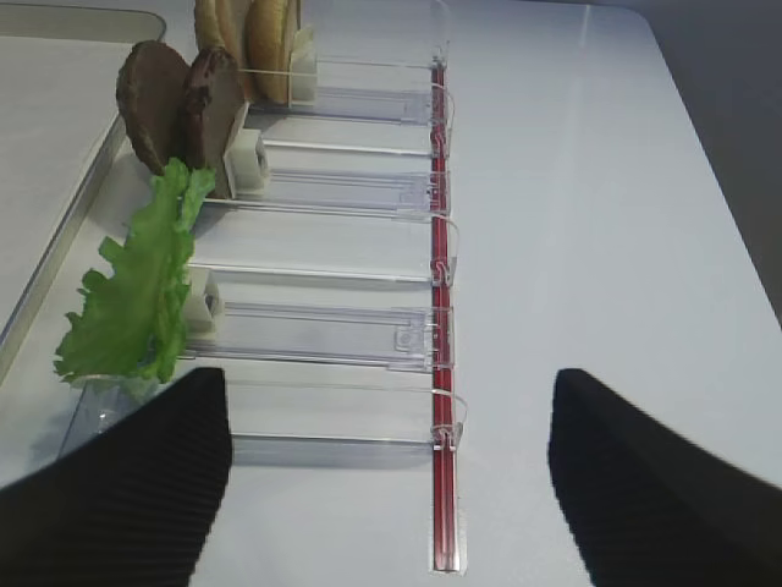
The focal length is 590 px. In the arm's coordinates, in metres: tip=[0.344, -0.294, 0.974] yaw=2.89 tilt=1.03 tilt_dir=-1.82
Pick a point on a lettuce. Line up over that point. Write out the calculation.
Lettuce: at (141, 287)
Spot straight below the gripper: (389, 575)
Offset right in the image ≈ -0.108 m
Offset up in the image ≈ 0.098 m
Image right, in the arm's axes = (cos(yaw), sin(yaw)) = (cos(2.89), sin(2.89)) = (-0.969, 0.249)
Image up, in the arm's axes = (-sin(yaw), cos(yaw)) = (-0.249, -0.969)
Move = offset right × image right + offset up × image up = -0.108 × (-0.969, 0.249) + 0.098 × (-0.249, -0.969) = (0.080, -0.122) m
Target = tip + move = (0.344, -0.294) + (0.080, -0.122) = (0.424, -0.416) m
Length of the move = √(0.080² + (-0.122)²) = 0.146 m
Lined up before the move (within 0.02 m)? 0.146 ≥ 0.02, so no
